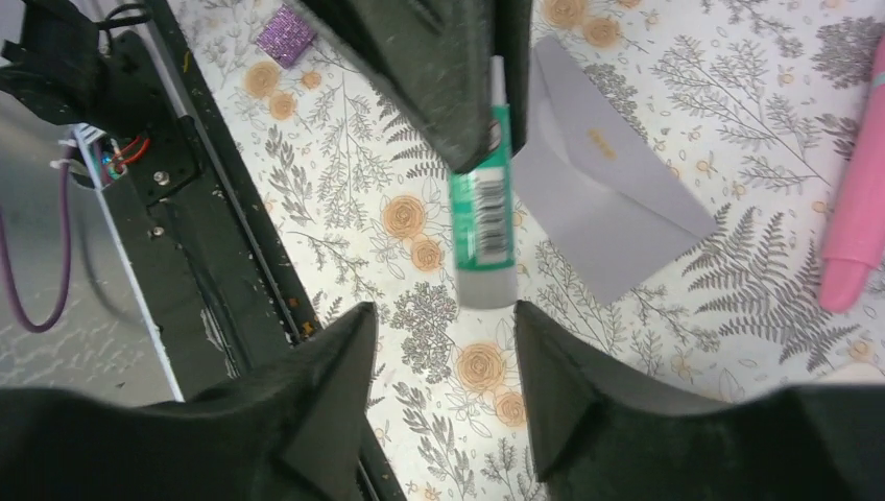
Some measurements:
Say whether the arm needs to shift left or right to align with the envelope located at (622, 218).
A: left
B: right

B

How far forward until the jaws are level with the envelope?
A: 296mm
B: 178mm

B

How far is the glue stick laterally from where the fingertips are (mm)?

right by 10mm

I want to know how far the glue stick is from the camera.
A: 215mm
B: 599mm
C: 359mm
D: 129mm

D

